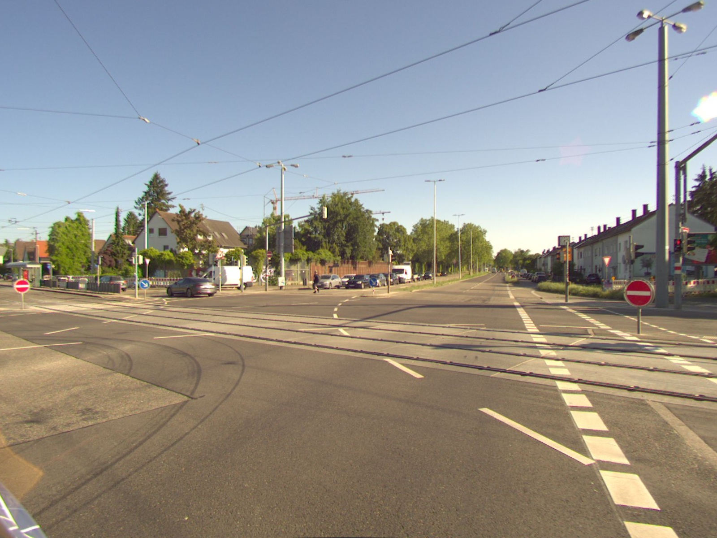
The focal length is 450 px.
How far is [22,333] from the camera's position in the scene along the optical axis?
1220 cm

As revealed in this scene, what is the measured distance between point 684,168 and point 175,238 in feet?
222

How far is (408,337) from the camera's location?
10.7 metres

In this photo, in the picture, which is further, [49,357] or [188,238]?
[188,238]

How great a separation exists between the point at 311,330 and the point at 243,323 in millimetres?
3073

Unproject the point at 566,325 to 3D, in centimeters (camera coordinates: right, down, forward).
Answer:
(590, 156, 1284)

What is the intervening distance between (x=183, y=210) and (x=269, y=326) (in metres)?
49.7

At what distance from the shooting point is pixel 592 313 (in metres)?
16.7

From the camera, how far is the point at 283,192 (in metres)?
44.7

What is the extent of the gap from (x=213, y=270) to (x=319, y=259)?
1936 centimetres

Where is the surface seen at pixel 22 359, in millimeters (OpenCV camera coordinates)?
(-6272, 1643, 8193)

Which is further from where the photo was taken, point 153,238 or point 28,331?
point 153,238

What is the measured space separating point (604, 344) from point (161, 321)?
13.6 metres

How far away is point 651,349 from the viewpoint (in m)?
8.28

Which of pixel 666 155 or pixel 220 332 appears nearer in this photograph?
pixel 220 332

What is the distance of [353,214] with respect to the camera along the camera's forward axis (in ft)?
232

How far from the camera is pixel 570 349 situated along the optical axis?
28.1 ft

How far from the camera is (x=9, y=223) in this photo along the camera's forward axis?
30.3 metres

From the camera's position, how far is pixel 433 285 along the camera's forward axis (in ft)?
174

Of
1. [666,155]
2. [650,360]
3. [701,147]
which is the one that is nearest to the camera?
[650,360]

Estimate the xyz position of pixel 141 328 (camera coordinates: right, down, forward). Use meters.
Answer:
(-6.53, 1.73, 13.28)

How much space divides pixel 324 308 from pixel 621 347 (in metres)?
13.7

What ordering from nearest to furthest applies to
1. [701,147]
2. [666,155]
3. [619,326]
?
[619,326]
[701,147]
[666,155]
